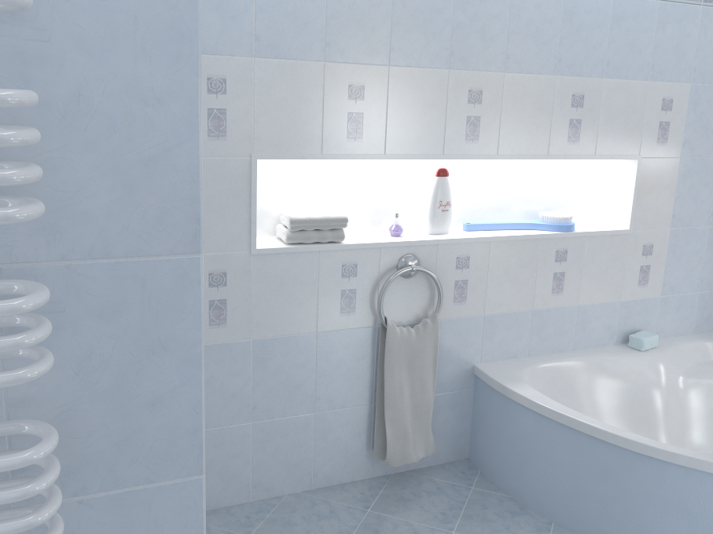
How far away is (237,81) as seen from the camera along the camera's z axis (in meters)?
2.32

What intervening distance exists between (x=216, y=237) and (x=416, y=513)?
51.1 inches

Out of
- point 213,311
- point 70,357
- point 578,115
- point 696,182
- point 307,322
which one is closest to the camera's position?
point 70,357

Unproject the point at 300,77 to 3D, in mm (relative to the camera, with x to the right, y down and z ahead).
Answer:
(-194, -659, 2406)

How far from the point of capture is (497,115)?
9.07 ft

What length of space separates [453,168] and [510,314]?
2.23ft

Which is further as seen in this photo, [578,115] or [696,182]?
[696,182]

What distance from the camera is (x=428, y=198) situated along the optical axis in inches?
116

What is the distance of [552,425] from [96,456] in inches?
79.5

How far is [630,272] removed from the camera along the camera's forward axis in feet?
10.7

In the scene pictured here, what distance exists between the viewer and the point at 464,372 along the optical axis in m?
3.00

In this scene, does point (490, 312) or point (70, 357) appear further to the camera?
point (490, 312)

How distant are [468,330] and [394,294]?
41 cm

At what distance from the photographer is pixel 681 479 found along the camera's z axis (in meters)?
2.33

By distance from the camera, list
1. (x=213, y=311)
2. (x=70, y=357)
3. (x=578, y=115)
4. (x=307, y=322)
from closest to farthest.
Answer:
(x=70, y=357)
(x=213, y=311)
(x=307, y=322)
(x=578, y=115)

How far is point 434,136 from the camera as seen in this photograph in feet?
8.76

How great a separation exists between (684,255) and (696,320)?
371 mm

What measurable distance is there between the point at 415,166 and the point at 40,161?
216 centimetres

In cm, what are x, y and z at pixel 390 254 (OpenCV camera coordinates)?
(13, -5, 272)

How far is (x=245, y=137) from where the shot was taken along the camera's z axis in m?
2.38

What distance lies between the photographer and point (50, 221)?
86 centimetres

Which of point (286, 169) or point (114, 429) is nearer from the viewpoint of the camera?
point (114, 429)

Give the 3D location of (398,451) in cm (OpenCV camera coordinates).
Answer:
(17, 75, 283)
